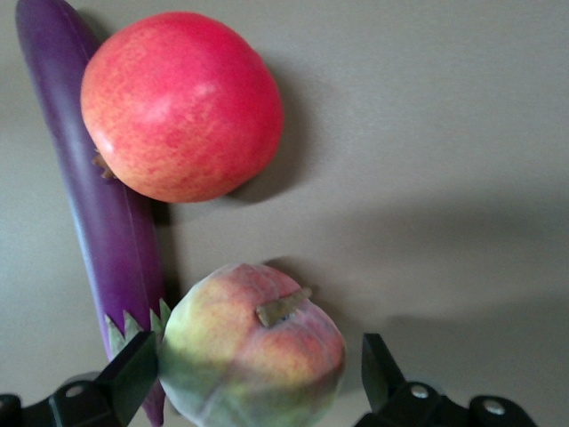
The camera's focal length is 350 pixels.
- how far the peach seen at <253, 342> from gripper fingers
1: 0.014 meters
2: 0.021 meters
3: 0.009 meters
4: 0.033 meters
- 4: 0.033 meters
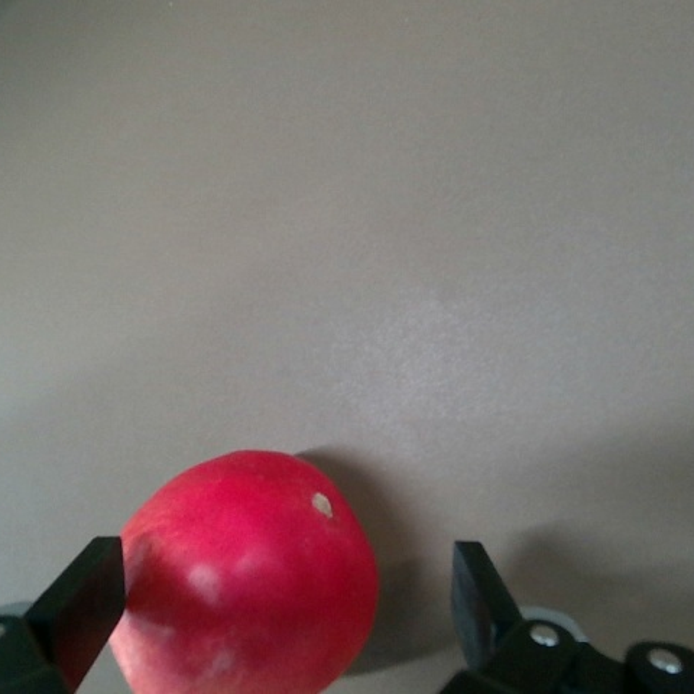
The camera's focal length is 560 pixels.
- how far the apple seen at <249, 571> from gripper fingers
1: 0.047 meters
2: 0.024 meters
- 2: 0.024 meters
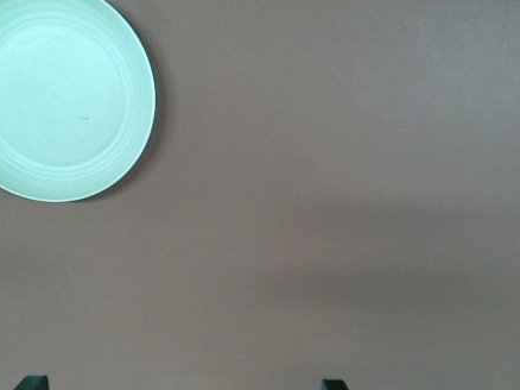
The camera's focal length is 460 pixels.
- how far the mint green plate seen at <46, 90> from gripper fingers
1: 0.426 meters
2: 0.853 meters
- 1: 0.426 meters
